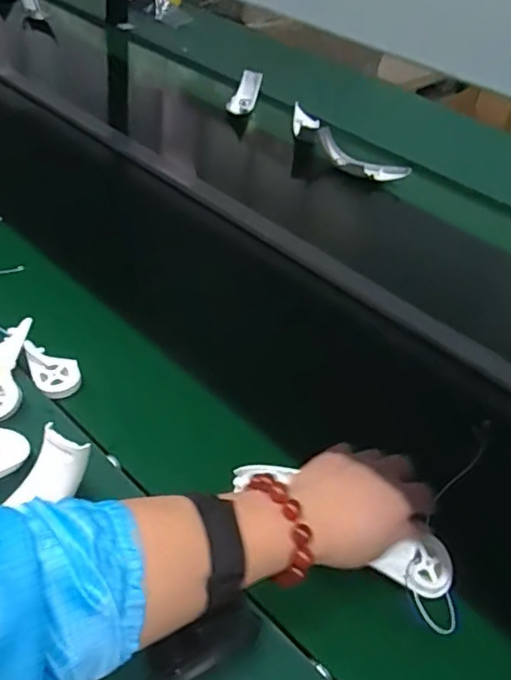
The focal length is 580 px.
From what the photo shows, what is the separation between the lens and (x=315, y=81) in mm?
1654

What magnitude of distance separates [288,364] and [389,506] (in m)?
1.04

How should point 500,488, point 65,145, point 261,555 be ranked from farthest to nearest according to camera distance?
1. point 65,145
2. point 500,488
3. point 261,555

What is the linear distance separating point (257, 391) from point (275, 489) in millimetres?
1087

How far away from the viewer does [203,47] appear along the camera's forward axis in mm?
1588

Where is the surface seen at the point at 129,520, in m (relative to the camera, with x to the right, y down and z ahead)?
(-0.070, 0.101, 0.319)

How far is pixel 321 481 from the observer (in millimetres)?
426

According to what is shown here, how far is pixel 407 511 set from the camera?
17.15 inches

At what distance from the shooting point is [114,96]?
1533 millimetres

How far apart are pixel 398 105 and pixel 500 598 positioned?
1.33 metres

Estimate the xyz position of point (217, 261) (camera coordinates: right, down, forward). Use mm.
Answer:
(-108, -223, 1639)

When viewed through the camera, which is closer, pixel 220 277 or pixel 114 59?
pixel 114 59

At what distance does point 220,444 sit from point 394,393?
66.3 centimetres

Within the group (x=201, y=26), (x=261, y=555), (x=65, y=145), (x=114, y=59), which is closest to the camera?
(x=261, y=555)

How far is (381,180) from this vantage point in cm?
103.5

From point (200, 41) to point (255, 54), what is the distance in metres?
0.16

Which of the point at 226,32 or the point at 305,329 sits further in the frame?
the point at 226,32

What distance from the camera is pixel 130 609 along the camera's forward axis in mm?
299

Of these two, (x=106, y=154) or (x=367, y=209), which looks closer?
(x=367, y=209)

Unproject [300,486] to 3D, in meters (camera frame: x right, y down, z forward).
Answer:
(0.033, 0.107, 0.420)

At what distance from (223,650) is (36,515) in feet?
0.68

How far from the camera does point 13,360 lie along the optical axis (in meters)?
0.58

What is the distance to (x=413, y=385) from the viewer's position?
1.28m
